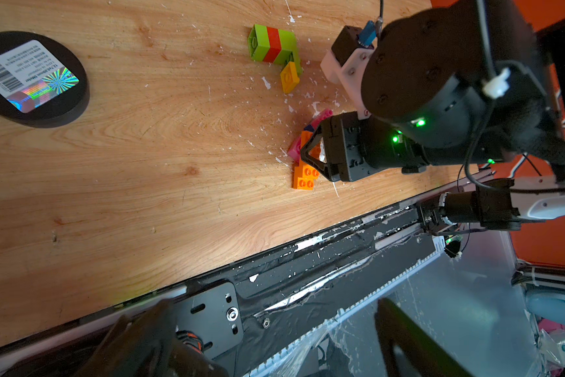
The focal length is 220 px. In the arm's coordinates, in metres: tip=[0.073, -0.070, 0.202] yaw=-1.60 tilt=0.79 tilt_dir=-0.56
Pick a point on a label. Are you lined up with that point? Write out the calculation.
Label: at (28, 75)
Spot straight below the gripper: (201, 258)
Offset right in the picture ≈ -0.165 m
Offset up in the picture ≈ 0.161 m
Picture right, in the arm's axes = (cos(yaw), sin(yaw)) = (cos(-1.60), sin(-1.60)) = (-0.029, -1.000)
Picture up, in the arm's axes = (-sin(yaw), cos(yaw)) = (1.000, -0.029)
Move = offset right · picture right + offset up · picture up = -0.165 · (-0.029, -1.000) + 0.161 · (1.000, -0.029) = (0.166, 0.160) m
New position = tip + move = (0.073, -0.070) + (0.166, 0.160) = (0.239, 0.090) m
Distance to move = √(0.166² + 0.160²) = 0.231 m
Lined up (within 0.02 m)? 0.231 ≥ 0.02, so no
